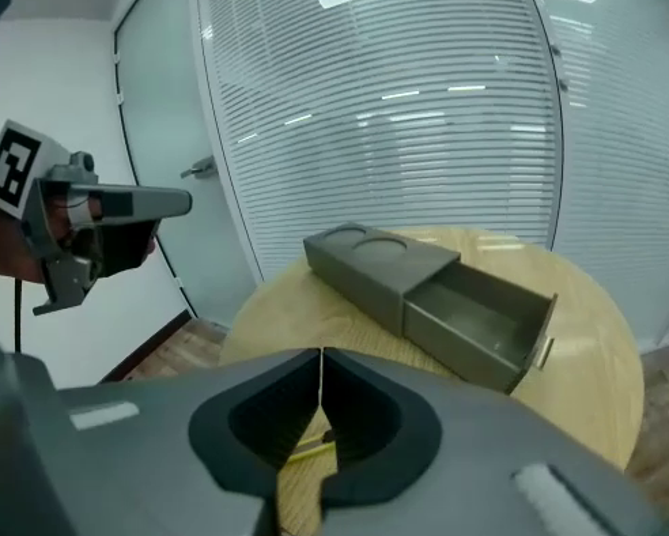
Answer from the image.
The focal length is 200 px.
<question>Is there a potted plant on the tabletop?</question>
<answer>No, there is not.</answer>
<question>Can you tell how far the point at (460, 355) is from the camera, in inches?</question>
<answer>6.6 inches</answer>
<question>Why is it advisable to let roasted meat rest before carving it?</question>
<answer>Resting allows the meat to retain more of its juices when it is carved.</answer>
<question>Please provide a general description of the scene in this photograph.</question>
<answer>The view looks past a pair of gripper jaws towards a round wooden table, on which an item with an open compartment rests. A hand holding another device with a black-and-white marker appears on the left. Behind the table are a door and glass panels with horizontal blinds.</answer>
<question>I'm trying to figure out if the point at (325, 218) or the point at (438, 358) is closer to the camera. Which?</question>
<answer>the point at (438, 358)</answer>
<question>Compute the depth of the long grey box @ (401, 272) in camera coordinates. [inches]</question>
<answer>9.2 inches</answer>
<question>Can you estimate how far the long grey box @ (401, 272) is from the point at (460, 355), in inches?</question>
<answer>4.2 inches</answer>
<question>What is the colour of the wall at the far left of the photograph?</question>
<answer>The wall is white.</answer>
